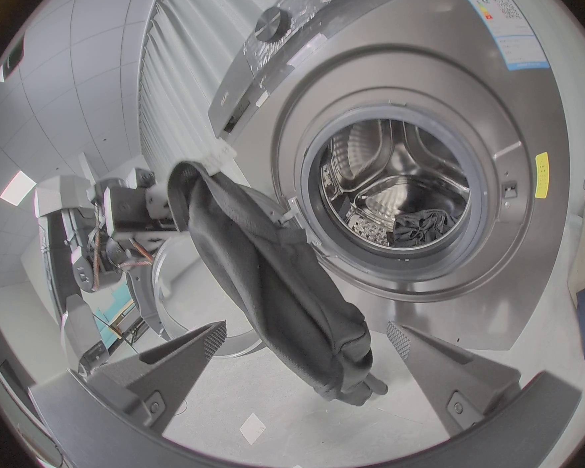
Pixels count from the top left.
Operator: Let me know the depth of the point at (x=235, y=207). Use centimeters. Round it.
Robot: approximately 12 cm
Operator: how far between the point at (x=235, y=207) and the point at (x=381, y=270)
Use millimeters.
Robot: approximately 334 mm
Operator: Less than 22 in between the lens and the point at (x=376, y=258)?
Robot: yes
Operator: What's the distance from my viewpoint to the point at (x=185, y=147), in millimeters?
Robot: approximately 1558 mm
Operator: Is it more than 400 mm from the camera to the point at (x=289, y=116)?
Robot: no
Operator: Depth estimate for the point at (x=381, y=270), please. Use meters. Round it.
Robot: approximately 0.34 m
